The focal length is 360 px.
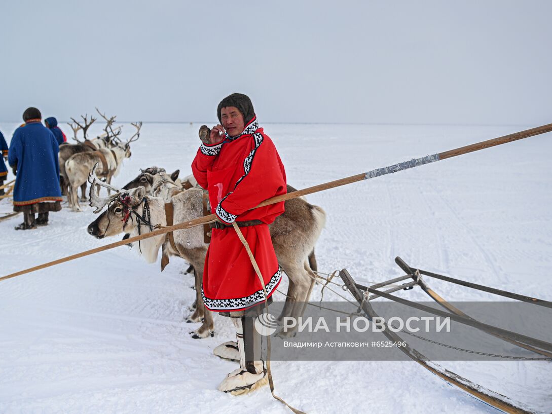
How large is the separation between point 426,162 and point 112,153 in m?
8.94

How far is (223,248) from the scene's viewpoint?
2.42 metres

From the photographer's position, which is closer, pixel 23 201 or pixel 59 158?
pixel 23 201

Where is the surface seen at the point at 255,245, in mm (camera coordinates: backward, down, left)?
(-2419, 259, 142)

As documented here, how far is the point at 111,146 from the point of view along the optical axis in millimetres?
10445

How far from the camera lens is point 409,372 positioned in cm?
286

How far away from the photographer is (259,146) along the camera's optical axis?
227 cm

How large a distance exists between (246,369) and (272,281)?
0.69m

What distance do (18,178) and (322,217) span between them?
5945 millimetres

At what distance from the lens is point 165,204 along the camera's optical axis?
3.57 m

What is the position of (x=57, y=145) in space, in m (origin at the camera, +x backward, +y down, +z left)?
(-7.14, -1.29, 4.61)

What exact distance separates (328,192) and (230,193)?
8084mm

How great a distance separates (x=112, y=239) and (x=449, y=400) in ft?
18.1

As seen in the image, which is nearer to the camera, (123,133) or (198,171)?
(198,171)

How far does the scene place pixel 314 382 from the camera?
2.73 metres

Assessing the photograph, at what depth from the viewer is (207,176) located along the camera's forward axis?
2.52 metres

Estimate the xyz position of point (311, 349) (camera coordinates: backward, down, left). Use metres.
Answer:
(-3.19, 1.26, -0.31)

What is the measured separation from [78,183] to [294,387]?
24.3 ft

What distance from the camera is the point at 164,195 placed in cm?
447

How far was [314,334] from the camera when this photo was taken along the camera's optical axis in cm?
346

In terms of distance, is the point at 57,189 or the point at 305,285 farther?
the point at 57,189

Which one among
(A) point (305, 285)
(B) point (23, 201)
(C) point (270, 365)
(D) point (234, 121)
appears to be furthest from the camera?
(B) point (23, 201)

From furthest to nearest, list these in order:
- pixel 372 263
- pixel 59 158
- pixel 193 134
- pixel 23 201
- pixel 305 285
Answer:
pixel 193 134 > pixel 59 158 > pixel 23 201 > pixel 372 263 > pixel 305 285
